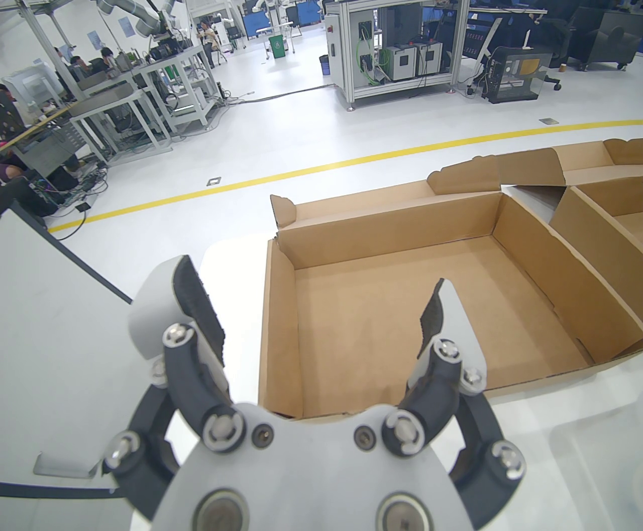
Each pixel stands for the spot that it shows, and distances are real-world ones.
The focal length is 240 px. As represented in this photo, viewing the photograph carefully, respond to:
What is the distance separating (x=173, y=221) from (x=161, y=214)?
0.205 m

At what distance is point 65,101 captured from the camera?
9.294 ft

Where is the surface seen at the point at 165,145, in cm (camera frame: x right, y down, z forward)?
(-194.5, -161.2, 304.4)

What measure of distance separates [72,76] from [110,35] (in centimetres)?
206.7

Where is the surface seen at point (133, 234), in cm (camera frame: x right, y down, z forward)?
(-145.0, -28.1, 188.4)

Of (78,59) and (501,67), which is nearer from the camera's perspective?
(501,67)

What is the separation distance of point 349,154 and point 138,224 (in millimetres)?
1896

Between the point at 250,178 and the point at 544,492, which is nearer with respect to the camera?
the point at 544,492

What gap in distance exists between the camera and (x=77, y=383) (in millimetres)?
402

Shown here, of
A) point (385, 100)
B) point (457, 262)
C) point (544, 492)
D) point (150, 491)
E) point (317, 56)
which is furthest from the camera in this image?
point (317, 56)

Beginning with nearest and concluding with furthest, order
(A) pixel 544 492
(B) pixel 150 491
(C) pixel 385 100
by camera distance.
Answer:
(B) pixel 150 491 < (A) pixel 544 492 < (C) pixel 385 100

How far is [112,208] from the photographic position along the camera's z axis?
226.5cm

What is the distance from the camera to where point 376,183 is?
1.729m

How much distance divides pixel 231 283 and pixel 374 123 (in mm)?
2590

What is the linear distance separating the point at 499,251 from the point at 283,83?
4.723 meters

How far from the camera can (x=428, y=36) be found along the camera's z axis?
103.88 inches

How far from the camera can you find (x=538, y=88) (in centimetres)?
227.1

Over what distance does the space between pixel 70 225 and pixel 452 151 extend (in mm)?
3551

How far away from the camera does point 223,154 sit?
255.7 centimetres

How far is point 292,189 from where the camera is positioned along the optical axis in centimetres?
186.6

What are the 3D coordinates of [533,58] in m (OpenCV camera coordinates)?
(2.098, -2.008, 2.005)

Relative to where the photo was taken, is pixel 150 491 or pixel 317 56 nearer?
pixel 150 491

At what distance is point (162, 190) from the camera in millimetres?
2292
